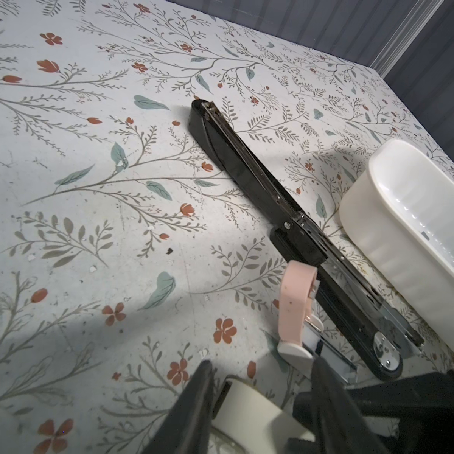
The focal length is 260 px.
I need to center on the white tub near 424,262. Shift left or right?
right

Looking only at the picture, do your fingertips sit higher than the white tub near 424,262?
no

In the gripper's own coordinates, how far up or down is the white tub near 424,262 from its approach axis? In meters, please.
down 0.041 m

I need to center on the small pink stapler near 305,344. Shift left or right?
right

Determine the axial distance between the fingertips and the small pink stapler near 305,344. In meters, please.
about 0.058 m

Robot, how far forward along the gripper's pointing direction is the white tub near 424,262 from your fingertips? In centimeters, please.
about 12.8 cm

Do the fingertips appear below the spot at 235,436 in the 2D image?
no

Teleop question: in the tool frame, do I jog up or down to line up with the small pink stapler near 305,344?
down

